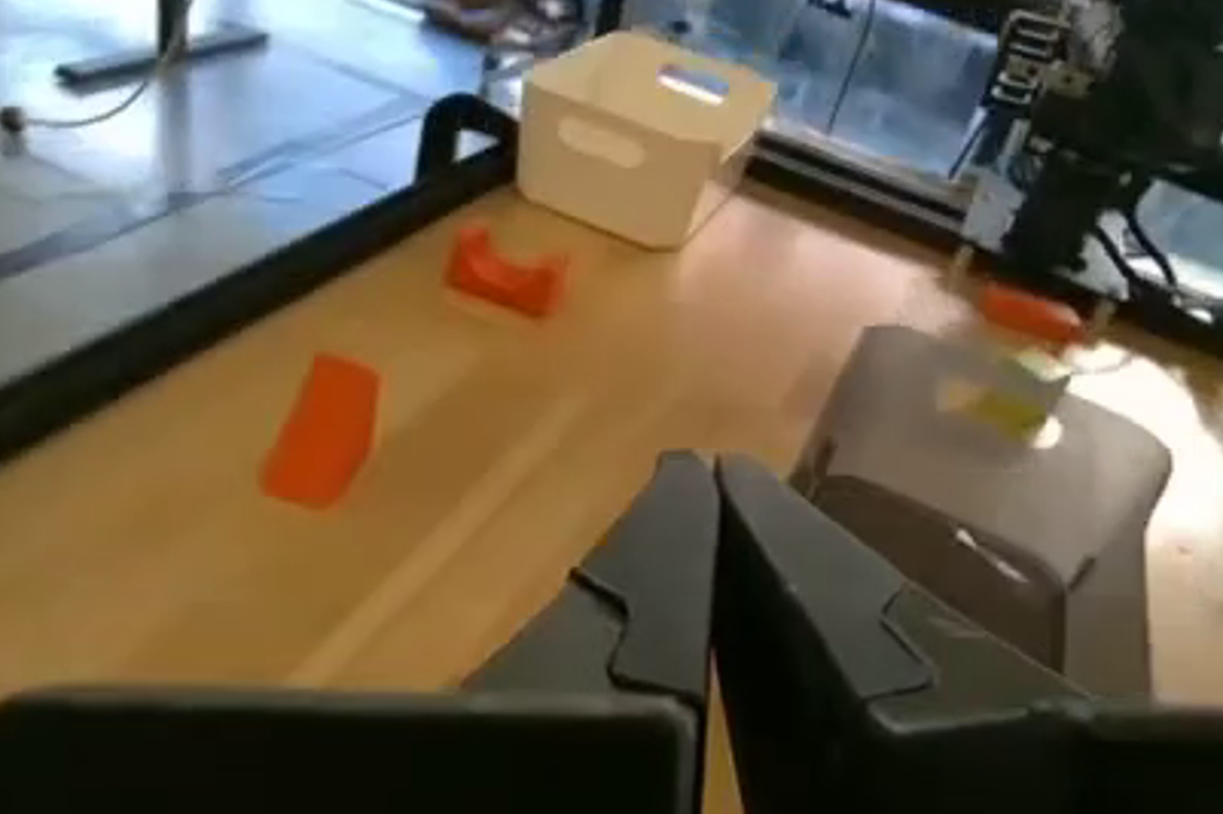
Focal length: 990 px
how wide would u say the red block located at (318, 452) is
Give it in mm. No need to be exact.
Roughly 35 mm.
Tell me the distance from the camera to the red block located at (318, 452). Give it in mm. No need to be exact.
Roughly 402 mm.
If you measured the red block located at (318, 452) with a tape, what would you get along its longest side, in mm? No need to be exact.
Roughly 62 mm.
